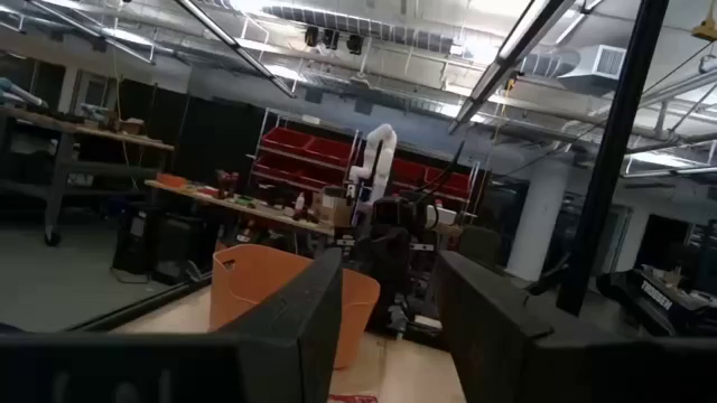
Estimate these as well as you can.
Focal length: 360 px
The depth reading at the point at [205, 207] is ten feet.
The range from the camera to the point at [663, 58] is eleven feet.
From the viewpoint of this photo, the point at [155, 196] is ten feet away.
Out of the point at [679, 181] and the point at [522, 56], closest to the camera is the point at [522, 56].
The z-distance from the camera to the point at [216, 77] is sixteen feet.
